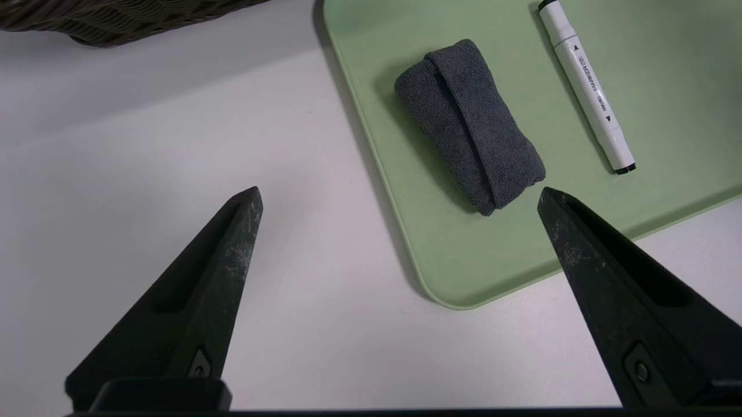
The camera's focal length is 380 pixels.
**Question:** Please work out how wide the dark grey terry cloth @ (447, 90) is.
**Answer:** Looks like 56 mm.

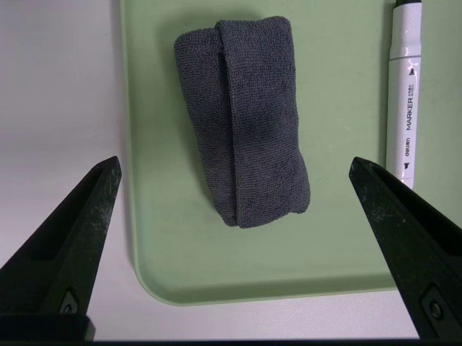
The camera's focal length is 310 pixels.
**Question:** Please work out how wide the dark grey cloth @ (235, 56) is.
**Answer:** Looks like 61 mm.

